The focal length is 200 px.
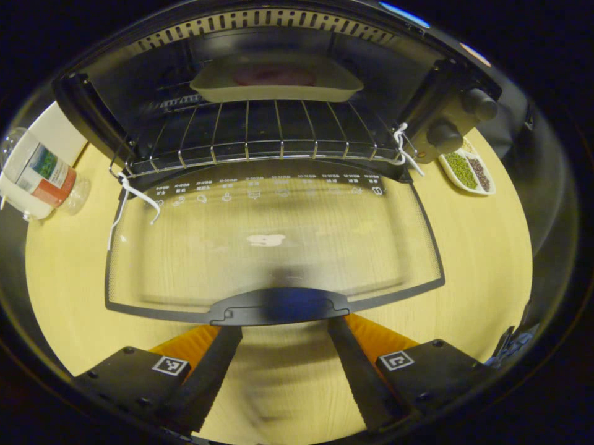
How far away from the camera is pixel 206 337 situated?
95 millimetres

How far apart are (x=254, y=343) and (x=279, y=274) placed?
2.86 inches

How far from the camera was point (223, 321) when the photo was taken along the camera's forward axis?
103mm

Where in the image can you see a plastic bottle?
[39, 176]

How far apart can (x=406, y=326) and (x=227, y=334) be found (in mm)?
167

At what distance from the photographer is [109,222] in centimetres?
14.8

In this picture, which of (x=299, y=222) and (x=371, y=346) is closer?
(x=371, y=346)

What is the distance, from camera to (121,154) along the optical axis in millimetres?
121

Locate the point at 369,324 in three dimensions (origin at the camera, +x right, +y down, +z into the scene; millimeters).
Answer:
(52, 78, 112)

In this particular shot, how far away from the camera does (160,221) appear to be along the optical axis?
0.505 ft

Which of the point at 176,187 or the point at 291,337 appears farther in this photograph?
the point at 176,187

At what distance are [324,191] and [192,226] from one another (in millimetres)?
126

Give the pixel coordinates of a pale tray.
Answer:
(327, 86)

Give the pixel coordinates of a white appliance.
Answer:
(61, 127)

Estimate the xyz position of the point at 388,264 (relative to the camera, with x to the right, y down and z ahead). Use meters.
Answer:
(0.086, 0.043, 0.167)

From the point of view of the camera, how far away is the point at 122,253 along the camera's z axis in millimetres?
138

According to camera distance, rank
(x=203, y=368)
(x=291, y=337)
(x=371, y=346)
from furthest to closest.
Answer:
(x=291, y=337)
(x=371, y=346)
(x=203, y=368)

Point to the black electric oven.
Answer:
(265, 21)

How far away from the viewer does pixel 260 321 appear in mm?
105

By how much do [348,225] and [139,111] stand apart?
0.24 metres

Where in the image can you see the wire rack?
(265,139)

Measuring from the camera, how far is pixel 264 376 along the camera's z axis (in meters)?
0.12
